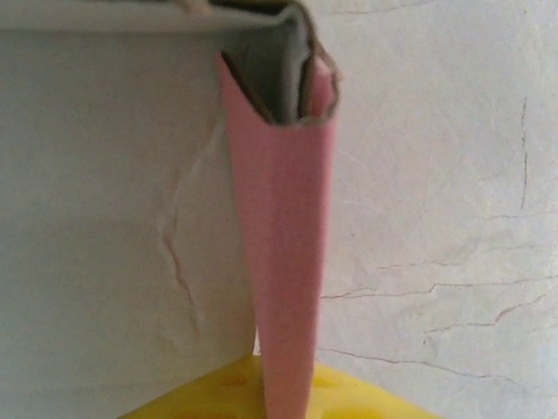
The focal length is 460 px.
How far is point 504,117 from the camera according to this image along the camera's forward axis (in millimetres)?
183

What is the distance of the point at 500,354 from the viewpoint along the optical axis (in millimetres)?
183

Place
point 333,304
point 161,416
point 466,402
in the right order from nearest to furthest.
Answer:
point 161,416 < point 333,304 < point 466,402

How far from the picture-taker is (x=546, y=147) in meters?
0.192

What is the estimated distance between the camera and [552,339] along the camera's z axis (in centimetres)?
19.3

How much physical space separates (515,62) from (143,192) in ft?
0.515

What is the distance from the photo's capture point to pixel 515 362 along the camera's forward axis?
186 mm

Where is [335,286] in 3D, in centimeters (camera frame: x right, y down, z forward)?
(1.9, 2.6, 15.7)

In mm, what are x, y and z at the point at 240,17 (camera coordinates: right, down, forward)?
(-10, -52, 122)

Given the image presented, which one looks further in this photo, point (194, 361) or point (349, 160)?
point (349, 160)

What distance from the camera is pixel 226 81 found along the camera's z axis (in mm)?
119

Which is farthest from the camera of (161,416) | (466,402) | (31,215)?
(466,402)

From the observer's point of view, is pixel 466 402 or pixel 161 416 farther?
pixel 466 402

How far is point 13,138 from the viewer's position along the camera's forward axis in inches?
4.43

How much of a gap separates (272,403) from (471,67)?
0.159 m

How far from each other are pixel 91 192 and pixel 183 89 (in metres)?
0.036

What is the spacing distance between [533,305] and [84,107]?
18.4 cm

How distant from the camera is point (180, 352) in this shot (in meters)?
0.130

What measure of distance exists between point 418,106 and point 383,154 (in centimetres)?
2.4

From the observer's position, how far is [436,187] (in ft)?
0.564

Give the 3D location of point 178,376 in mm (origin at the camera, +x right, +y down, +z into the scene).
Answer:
(-29, 48, 131)

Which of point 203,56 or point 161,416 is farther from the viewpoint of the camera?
point 203,56
